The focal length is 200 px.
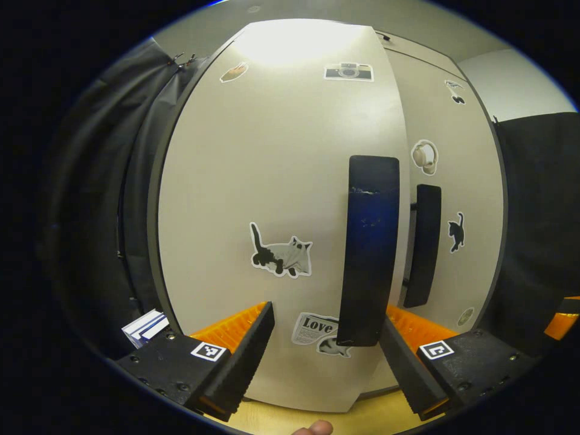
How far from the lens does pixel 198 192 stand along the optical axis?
16.6cm

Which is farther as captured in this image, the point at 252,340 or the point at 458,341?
the point at 252,340

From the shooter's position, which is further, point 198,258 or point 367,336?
point 198,258

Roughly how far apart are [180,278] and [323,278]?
0.147 metres

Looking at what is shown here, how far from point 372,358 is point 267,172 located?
21.7 centimetres

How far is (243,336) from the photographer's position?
9.3 cm

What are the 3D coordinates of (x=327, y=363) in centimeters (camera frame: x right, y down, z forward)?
(2.9, 16.4, 13.7)

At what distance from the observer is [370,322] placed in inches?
4.14

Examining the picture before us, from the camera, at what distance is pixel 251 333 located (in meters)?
0.098

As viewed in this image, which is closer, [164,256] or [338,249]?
[338,249]

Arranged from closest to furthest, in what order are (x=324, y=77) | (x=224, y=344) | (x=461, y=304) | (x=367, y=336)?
1. (x=224, y=344)
2. (x=367, y=336)
3. (x=324, y=77)
4. (x=461, y=304)

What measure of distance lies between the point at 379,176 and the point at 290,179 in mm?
67

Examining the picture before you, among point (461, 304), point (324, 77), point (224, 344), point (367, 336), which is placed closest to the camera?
point (224, 344)

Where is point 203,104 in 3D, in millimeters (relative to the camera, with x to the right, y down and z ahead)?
(-107, -148, 173)

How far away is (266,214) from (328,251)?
5.7 centimetres

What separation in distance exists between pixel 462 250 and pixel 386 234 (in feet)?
0.593

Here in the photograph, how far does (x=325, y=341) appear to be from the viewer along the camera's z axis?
138 mm

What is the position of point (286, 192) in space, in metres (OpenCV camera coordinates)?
(-0.003, -0.022, 0.148)

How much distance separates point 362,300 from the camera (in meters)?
0.108

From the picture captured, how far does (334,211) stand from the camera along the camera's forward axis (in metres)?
0.139

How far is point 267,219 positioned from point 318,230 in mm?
40

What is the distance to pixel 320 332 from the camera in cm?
13.9

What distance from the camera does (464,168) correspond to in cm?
17.4
